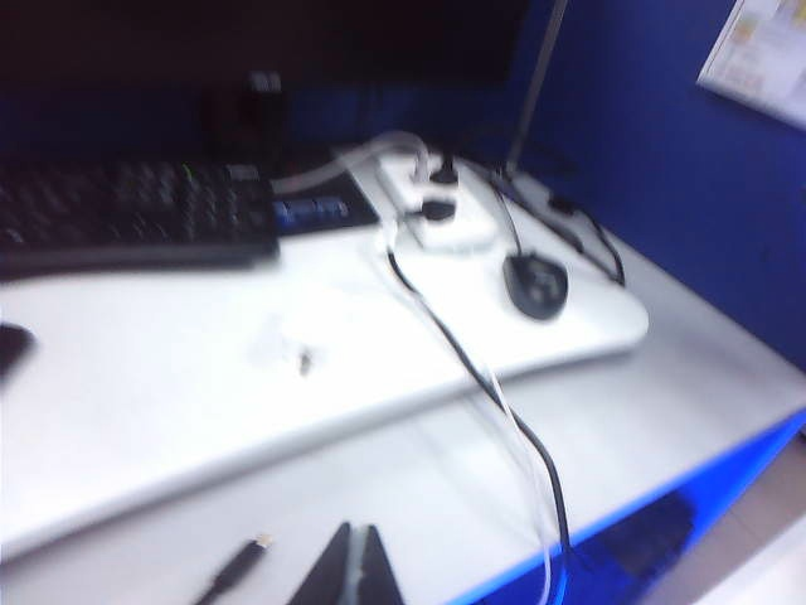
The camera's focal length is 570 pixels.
To grasp the black mouse at (535, 280), the gripper must open about 0.060 metres.
The white power strip at (471, 230) has a depth from the camera of 0.635 metres.
From the camera's viewpoint, the closer of the black mouse at (535, 280) and the black phone at (15, 339) is the black phone.
